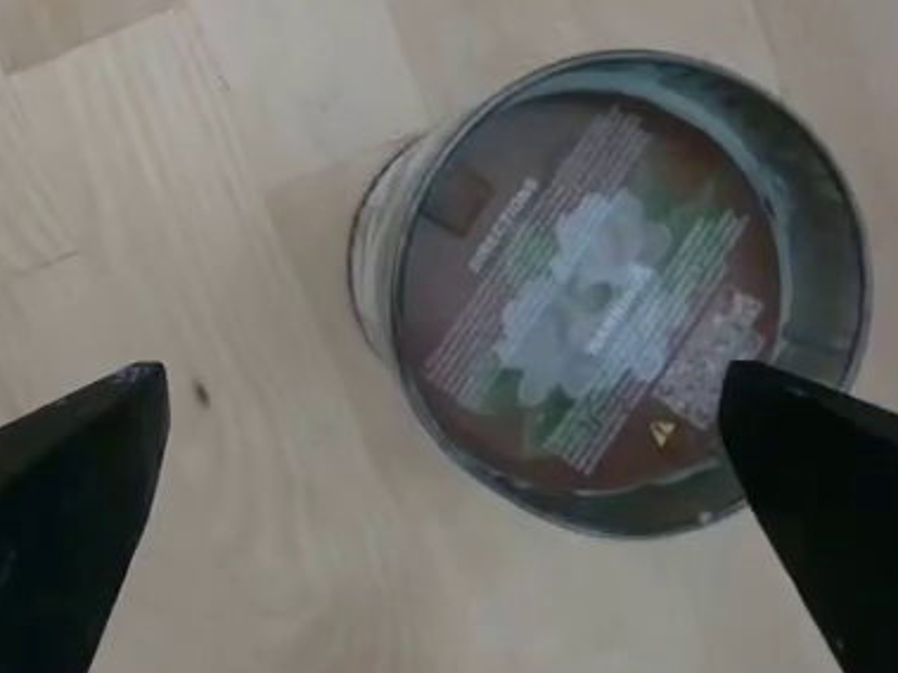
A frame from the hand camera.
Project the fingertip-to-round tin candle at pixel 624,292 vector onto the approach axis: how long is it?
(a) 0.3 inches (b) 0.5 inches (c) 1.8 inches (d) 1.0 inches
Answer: d
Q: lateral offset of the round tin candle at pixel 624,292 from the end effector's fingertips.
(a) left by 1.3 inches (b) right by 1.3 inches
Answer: b
